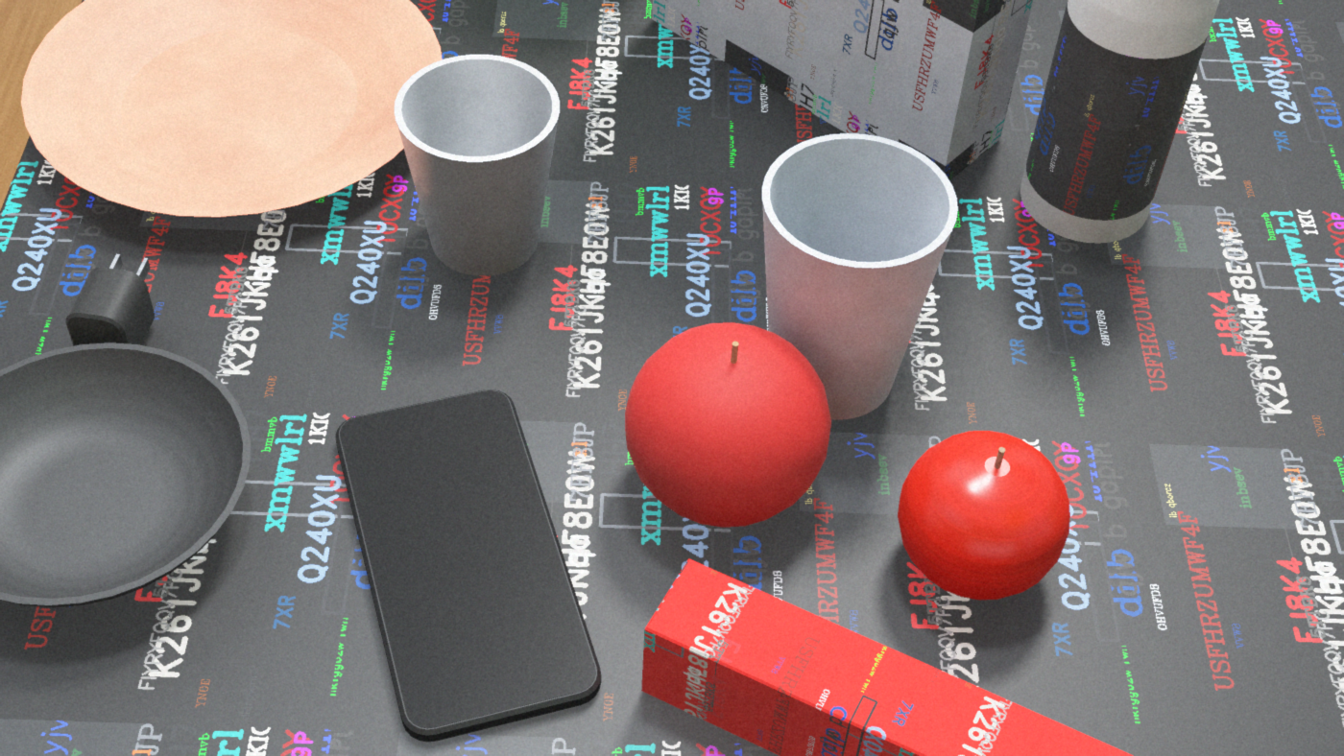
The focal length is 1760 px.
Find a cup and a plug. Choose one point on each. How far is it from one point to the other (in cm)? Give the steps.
Cup: at (856, 223), depth ≈ 75.3 cm
Plug: at (112, 307), depth ≈ 74.4 cm
Gap across the image ≈ 31.8 cm
Depth gap = 75.3 - 74.4 = 0.9 cm
Straight-line distance = sqrt(gap across the image^2 + depth gap^2) = sqrt(31.8^2 + 0.9^2) = 31.8 cm
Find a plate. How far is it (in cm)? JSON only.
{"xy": [223, 99], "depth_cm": 87.9}
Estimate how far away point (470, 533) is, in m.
0.705
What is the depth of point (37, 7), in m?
2.109
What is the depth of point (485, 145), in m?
0.819
